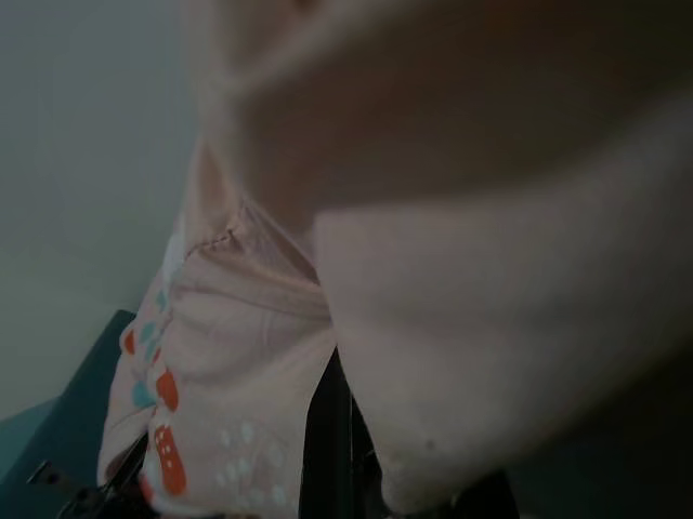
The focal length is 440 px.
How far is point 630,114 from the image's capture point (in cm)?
6.3

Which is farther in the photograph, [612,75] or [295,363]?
[295,363]

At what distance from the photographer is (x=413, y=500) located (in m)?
0.068

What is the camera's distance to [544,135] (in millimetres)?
68

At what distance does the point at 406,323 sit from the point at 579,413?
3.2 cm

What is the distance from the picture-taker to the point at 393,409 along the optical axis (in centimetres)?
6.7

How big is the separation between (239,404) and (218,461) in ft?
0.081

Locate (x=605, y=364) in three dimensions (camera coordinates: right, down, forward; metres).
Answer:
(0.038, 0.017, 0.066)

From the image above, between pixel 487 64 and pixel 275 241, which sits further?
pixel 275 241

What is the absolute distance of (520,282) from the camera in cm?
6.5

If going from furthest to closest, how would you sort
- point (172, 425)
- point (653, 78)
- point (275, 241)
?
point (172, 425), point (275, 241), point (653, 78)

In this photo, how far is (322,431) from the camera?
0.066 m

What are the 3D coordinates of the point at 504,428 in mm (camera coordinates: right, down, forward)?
(23, 26, 66)

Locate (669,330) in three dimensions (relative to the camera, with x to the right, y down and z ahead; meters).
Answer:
(0.047, 0.011, 0.065)

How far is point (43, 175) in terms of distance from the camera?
83.8cm

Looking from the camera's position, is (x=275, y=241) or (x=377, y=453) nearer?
(x=377, y=453)

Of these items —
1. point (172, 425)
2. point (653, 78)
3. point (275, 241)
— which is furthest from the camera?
point (172, 425)

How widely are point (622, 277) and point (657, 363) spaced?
17mm

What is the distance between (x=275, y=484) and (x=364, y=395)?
0.193 feet

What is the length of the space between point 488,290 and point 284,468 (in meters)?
0.072

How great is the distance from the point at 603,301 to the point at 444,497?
0.038 m

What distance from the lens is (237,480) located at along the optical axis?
0.123m

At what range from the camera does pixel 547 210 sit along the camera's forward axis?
0.214 feet
